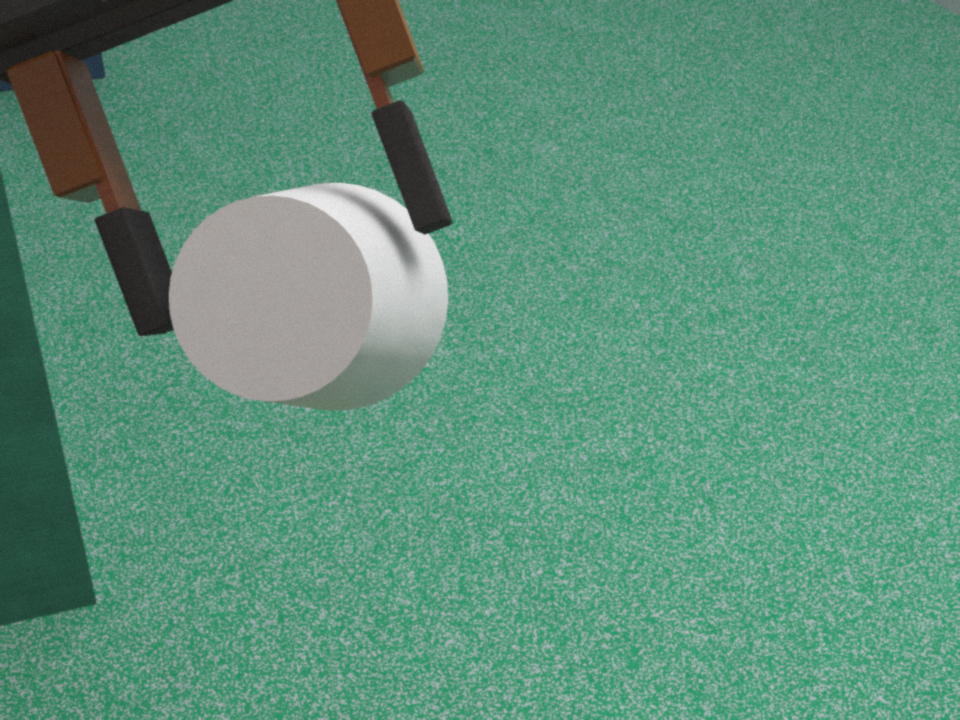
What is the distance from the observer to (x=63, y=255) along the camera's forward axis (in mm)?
2287

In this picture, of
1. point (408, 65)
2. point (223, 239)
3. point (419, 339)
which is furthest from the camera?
point (419, 339)

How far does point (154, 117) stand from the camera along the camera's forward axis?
2659mm

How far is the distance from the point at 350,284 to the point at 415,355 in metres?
0.08

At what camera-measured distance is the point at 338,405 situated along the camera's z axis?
0.41 m

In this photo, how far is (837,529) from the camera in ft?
5.93

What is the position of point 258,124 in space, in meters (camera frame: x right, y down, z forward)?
(-0.409, -0.435, 2.641)

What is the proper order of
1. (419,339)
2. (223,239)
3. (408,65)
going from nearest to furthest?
(223,239), (408,65), (419,339)

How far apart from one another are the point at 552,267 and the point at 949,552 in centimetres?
78.4

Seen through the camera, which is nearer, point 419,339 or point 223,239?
point 223,239

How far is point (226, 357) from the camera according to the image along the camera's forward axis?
1.139ft

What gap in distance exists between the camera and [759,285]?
2.24 metres

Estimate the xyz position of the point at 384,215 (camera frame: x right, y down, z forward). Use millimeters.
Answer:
(-27, -41, 402)

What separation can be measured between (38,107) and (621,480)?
154.0 centimetres

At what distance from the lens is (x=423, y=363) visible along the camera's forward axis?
440mm

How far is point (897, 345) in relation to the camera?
211.8cm

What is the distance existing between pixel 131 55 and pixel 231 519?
138.5cm

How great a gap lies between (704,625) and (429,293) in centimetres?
133.4

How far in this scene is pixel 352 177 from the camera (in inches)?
98.09

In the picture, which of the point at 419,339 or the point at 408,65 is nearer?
the point at 408,65

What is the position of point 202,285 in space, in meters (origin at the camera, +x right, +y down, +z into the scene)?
(-0.067, -0.018, 0.347)

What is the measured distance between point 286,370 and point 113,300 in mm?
1916
